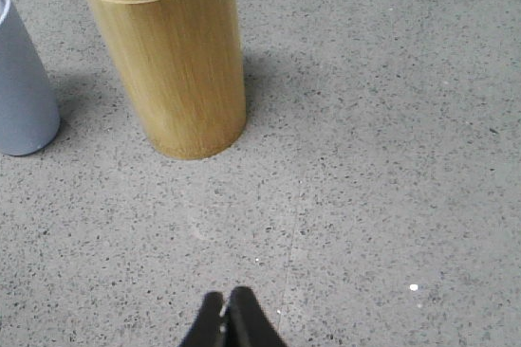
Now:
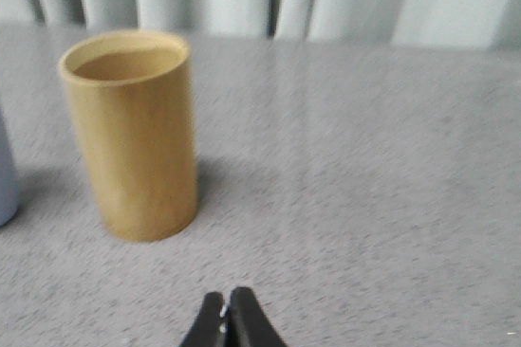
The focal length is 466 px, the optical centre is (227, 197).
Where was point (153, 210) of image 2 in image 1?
[202, 129]
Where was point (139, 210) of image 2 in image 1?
[188, 131]
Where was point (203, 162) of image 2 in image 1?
[250, 56]
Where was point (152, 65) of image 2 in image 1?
out of view
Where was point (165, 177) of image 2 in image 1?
[214, 94]
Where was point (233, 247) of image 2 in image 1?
[290, 162]
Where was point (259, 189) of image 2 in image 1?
[314, 89]
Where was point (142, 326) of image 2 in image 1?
[203, 252]
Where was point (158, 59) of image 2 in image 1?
out of view
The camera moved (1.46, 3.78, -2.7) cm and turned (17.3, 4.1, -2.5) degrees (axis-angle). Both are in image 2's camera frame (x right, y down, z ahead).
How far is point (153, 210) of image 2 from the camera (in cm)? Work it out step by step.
In image 1: (202, 129)
Lens distortion: small
Without the rotation = (202, 129) rotated by (-17.3, -4.1, 2.5) degrees = (168, 269)
Parallax in y = 269 - 210 = 59 px
Pixels from centre = 269 - 197 = 72 px
Depth = (focal length * move down - pixels from centre * move ahead) / parallax = (466 * 3.78 - 72 * (-2.7)) / 59 = (1761.48 - (-194.4)) / 59 = 1955.88 / 59 = 33.2 cm
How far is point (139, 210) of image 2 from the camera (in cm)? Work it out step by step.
In image 1: (188, 131)
Lens distortion: small
Without the rotation = (188, 131) rotated by (-17.3, -4.1, 2.5) degrees = (154, 270)
Parallax in y = 270 - 210 = 60 px
Pixels from centre = 270 - 197 = 73 px
Depth = (focal length * move down - pixels from centre * move ahead) / parallax = (466 * 3.78 - 73 * (-2.7)) / 60 = (1761.48 - (-197.1)) / 60 = 1958.58 / 60 = 32.6 cm
